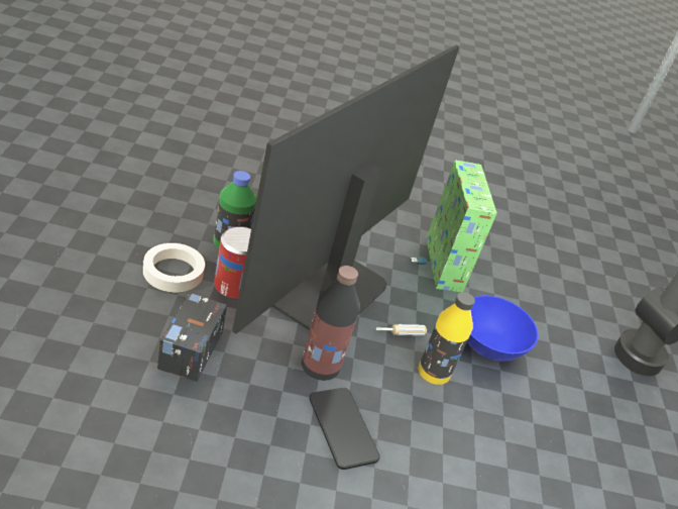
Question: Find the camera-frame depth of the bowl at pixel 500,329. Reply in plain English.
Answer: Seen from the camera, the bowl at pixel 500,329 lies at a depth of 1.45 meters.

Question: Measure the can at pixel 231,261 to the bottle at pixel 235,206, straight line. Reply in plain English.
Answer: The straight-line distance between the can at pixel 231,261 and the bottle at pixel 235,206 is 0.13 meters.

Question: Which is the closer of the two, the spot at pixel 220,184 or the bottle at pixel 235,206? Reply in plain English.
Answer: Of the two, the spot at pixel 220,184 and the bottle at pixel 235,206, the one nearest the camera is the bottle at pixel 235,206.

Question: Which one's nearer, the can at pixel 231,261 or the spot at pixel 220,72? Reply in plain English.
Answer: From the camera's viewpoint, the closer of the can at pixel 231,261 and the spot at pixel 220,72 is the can at pixel 231,261.

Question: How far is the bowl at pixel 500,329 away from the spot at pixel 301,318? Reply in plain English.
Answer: In the real scene, the bowl at pixel 500,329 and the spot at pixel 301,318 are separated by 0.39 meters, point to point.

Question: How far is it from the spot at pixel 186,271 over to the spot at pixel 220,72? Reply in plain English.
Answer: From the spot at pixel 186,271 to the spot at pixel 220,72 it is 0.80 meters.

